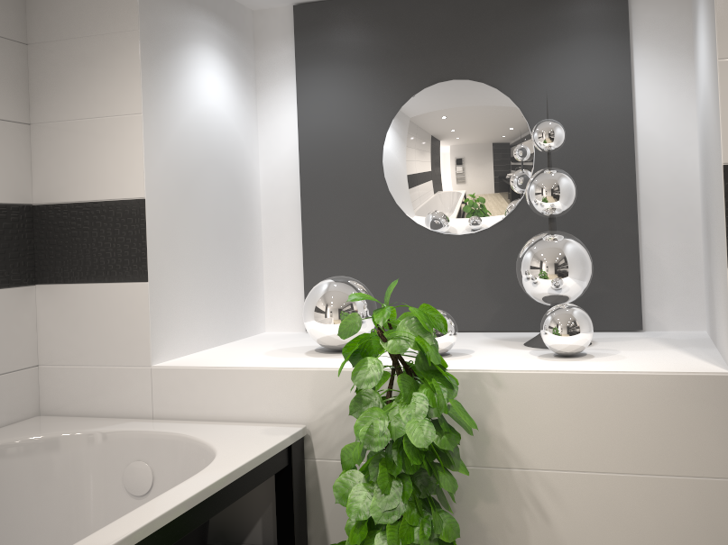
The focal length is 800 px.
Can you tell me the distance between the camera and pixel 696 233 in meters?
2.90

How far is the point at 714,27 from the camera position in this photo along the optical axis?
2.09 meters

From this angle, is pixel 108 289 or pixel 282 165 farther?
pixel 282 165

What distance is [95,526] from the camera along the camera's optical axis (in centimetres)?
256

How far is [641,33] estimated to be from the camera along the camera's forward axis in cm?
291

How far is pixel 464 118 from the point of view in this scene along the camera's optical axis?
309 centimetres

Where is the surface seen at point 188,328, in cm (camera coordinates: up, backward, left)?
(-20, -292, 63)

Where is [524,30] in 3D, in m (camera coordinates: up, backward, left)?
(0.94, -3.03, -0.62)

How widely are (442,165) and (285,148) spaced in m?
0.72

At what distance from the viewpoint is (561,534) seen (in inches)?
90.1

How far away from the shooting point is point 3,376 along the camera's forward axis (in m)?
2.70

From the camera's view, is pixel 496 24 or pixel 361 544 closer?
pixel 361 544

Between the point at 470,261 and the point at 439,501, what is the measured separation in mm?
1189

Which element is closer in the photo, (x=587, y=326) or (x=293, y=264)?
(x=587, y=326)

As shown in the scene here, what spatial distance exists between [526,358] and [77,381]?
59.7 inches

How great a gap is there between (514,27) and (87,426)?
210cm

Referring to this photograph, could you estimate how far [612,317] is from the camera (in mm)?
2990

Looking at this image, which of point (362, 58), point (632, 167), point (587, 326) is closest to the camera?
point (587, 326)

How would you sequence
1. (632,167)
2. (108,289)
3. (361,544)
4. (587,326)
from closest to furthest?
(361,544) → (587,326) → (108,289) → (632,167)

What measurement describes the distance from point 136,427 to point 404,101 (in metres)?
1.60

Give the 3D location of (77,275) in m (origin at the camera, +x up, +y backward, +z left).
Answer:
(-0.01, -2.78, 0.98)

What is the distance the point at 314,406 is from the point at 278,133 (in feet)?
4.52

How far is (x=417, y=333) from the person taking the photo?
2122 mm
